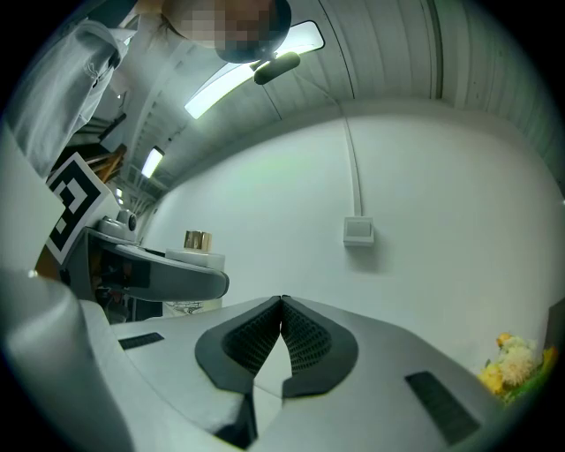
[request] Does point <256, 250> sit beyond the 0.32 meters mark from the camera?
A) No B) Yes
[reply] B
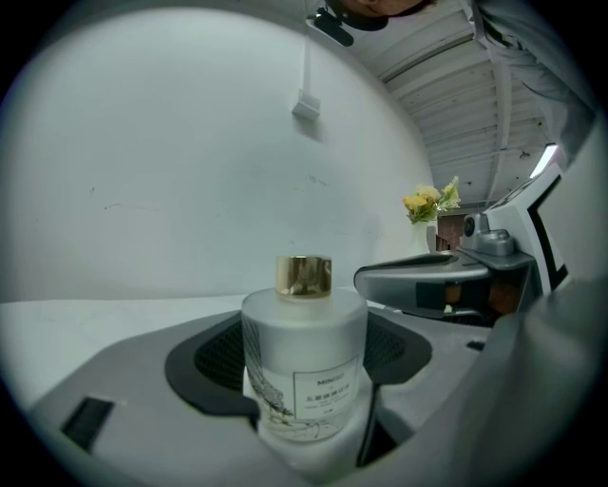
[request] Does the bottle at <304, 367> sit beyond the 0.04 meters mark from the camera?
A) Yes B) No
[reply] A
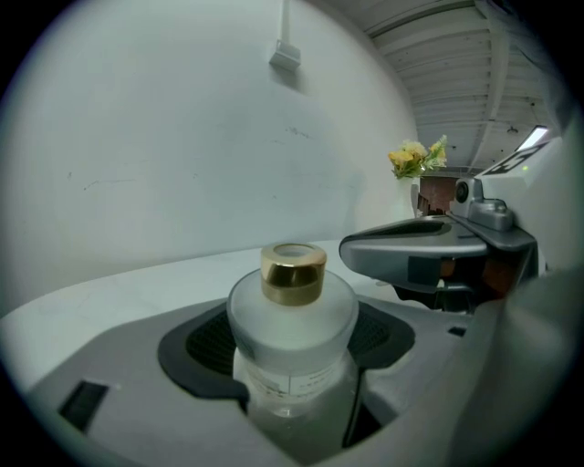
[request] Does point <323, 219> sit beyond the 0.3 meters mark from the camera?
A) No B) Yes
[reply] B
